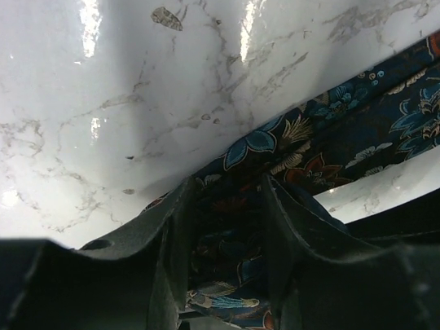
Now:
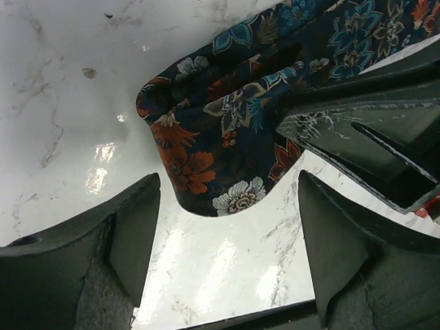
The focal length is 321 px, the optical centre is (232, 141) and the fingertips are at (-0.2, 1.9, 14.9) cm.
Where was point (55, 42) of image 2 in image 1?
[94, 181]
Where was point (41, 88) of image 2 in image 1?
[95, 205]
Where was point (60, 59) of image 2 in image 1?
[102, 189]
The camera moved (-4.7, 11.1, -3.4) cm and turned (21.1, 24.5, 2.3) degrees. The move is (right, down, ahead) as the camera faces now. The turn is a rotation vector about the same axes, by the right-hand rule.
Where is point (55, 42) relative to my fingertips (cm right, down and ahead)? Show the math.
Match in image 1: (94, 181)
Lens distortion: small
Without the rotation = (94, 181) rotated by (-21.1, -24.5, -2.3) degrees = (-166, 376)
Parallax in y = 376 - 42 = 334 px
Pixels from centre = 376 - 141 = 235 px
Depth = (focal length * move down - pixels from centre * move ahead) / parallax = (321 * 11.1 - 235 * (-3.4)) / 334 = (3563.1 - (-799)) / 334 = 4362.1 / 334 = 13.1 cm
Right of the camera = (x - centre x) * depth / focal length = (55 - 232) * 13.1 / 321 = -7.2 cm
Down from the camera = (y - centre y) * depth / focal length = (42 - 141) * 13.1 / 321 = -4.0 cm
From the fingertips = (right, down, depth) - fingertips = (-7.2, -4.0, 13.1) - (-0.2, 1.9, 14.9) = (-7.0, -5.9, -1.8) cm
Between the fingers? no
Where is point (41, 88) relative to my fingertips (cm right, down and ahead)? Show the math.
Match in image 1: (95, 205)
Lens distortion: small
Without the rotation = (95, 205) rotated by (-21.1, -24.5, -2.3) degrees = (-176, 422)
Parallax in y = 422 - 88 = 334 px
Pixels from centre = 422 - 141 = 281 px
Depth = (focal length * move down - pixels from centre * move ahead) / parallax = (321 * 11.1 - 281 * (-3.4)) / 334 = (3563.1 - (-955.4)) / 334 = 4518.5 / 334 = 13.5 cm
Right of the camera = (x - centre x) * depth / focal length = (41 - 232) * 13.5 / 321 = -8.0 cm
Down from the camera = (y - centre y) * depth / focal length = (88 - 141) * 13.5 / 321 = -2.2 cm
From the fingertips = (right, down, depth) - fingertips = (-8.0, -2.2, 13.5) - (-0.2, 1.9, 14.9) = (-7.8, -4.1, -1.4) cm
Between the fingers? no
